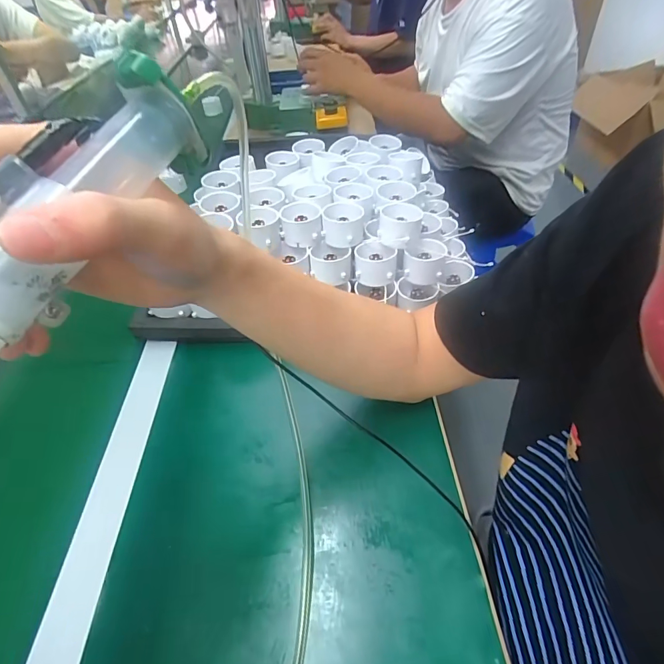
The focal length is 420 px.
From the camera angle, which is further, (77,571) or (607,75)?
(607,75)

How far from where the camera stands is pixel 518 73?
32.95 inches

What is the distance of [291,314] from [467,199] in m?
0.849

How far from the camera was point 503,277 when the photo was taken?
318mm

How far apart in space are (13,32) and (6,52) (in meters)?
0.083

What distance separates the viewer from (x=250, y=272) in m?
0.252

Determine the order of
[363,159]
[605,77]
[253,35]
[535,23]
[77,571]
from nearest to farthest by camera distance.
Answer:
[77,571] → [363,159] → [535,23] → [253,35] → [605,77]

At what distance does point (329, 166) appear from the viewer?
591 mm

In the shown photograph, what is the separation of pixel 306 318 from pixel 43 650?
0.316 metres

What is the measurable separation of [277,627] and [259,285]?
251 mm

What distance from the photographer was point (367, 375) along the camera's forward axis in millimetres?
350

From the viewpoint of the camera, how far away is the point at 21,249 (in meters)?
0.128

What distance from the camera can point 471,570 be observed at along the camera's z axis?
0.325 m

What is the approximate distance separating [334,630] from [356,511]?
0.294 feet

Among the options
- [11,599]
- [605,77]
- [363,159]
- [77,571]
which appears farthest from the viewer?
[605,77]

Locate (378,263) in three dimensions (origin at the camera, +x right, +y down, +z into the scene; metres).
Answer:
(0.053, -0.079, 0.480)

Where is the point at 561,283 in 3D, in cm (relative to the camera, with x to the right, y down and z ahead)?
(15.5, -3.3, 28.1)

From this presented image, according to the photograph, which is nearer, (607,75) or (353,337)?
(353,337)

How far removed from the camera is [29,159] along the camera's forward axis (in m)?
0.147

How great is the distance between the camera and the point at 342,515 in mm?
365

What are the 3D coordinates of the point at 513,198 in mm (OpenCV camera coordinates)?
(462, -340, 1060)

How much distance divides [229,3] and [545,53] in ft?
2.179

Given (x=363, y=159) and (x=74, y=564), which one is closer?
(x=74, y=564)
